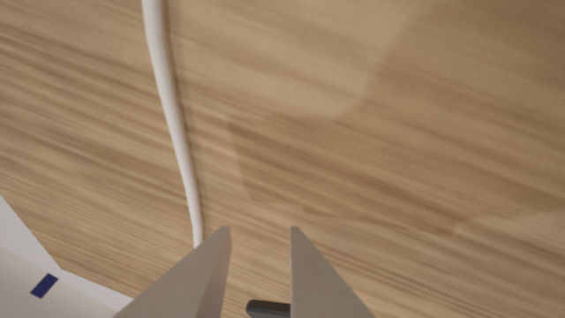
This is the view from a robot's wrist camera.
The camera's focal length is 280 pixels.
Prompt: Tell me the distance from the viewpoint to point 175,210. Report lengths in centimetres. Number only.
Response: 15.5

Prompt: I want the depth gap: how far behind point 115,24 is point 55,212? Report lengths in centimetres. Number only.
Response: 11.9

Prompt: How far away does point 163,233 sit from the point where this was shot? Report lengths in centimetres. Number only.
Response: 17.9

Prompt: At what distance from the camera does point 359,189 appear? Report lengths in centimetres. Number only.
Response: 10.6

Prompt: Using depth, how far is point 55,212 from point 79,201? Report lengths in centimetres. Number only.
Response: 4.5

Prompt: How far apart, point to point, are point 163,233 and point 172,249? Report lengths in centimetres. Number only.
Response: 1.9

